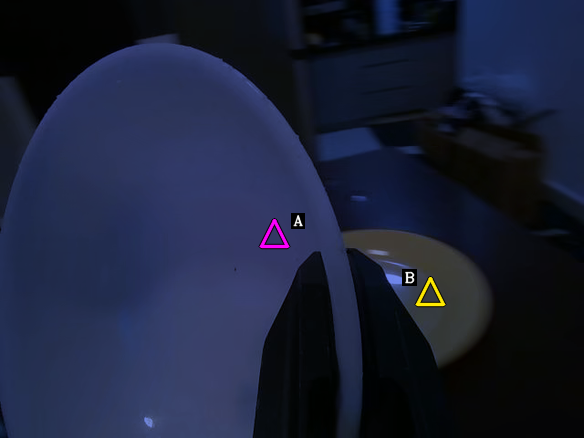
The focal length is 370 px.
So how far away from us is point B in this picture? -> 34.4 centimetres
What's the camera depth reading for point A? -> 11.5 centimetres
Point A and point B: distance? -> 27.4 centimetres
